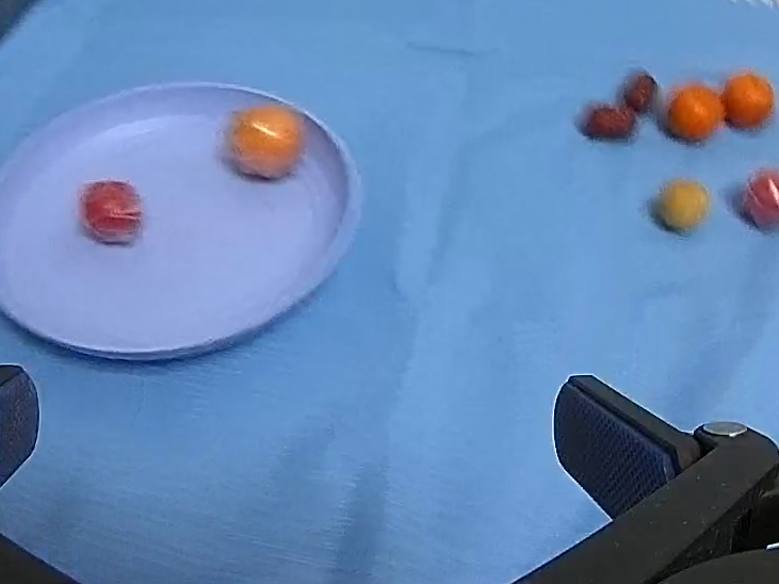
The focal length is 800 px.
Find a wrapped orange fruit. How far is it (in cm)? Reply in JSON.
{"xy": [264, 140], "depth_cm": 42.3}
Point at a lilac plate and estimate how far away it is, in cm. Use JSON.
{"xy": [305, 243], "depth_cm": 40.0}
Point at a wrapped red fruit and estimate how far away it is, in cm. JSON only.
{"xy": [113, 209], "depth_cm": 39.9}
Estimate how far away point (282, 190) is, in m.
0.43
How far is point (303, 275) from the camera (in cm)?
38.2
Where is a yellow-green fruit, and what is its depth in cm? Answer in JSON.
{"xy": [683, 206], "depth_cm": 38.3}
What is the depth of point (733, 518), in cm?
7.2
